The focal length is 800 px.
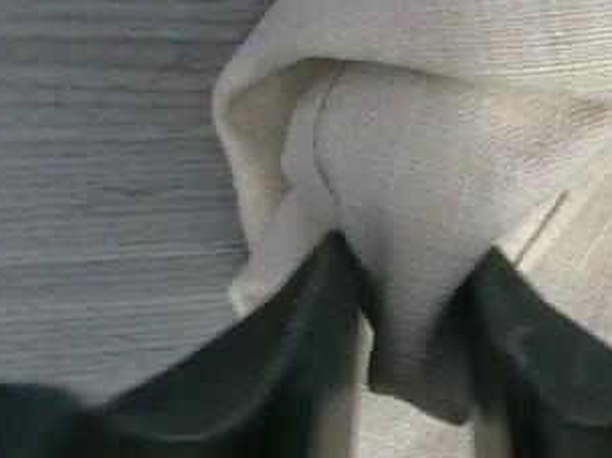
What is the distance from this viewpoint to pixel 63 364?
18.0 cm

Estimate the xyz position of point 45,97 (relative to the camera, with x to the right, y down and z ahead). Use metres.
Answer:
(-0.049, -0.025, 0.159)

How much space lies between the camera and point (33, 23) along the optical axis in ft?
0.504

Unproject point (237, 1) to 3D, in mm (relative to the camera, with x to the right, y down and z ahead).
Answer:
(-13, -45, 156)

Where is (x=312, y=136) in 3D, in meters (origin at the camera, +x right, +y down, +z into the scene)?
(0.001, -0.016, 0.138)

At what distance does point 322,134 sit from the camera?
13.6 centimetres

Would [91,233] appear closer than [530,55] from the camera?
No

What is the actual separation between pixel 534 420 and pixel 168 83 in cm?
11.3

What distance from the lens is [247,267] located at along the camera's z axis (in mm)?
166

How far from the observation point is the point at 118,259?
0.173 metres

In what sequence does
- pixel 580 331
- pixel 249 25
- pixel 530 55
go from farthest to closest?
pixel 249 25 > pixel 530 55 > pixel 580 331

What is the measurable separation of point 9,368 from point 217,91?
7.5 centimetres

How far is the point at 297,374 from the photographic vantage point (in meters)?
0.086

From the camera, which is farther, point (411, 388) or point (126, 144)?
point (126, 144)

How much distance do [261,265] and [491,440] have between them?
2.87 inches

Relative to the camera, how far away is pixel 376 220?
0.425 feet

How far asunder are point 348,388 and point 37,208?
0.078 metres

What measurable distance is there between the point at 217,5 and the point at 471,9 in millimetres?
58

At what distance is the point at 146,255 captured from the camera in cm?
17.3

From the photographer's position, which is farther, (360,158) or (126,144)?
(126,144)

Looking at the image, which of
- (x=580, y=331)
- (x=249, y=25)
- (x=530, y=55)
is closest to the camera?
(x=580, y=331)

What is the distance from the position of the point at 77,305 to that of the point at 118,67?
0.168ft

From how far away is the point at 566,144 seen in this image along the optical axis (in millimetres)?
125
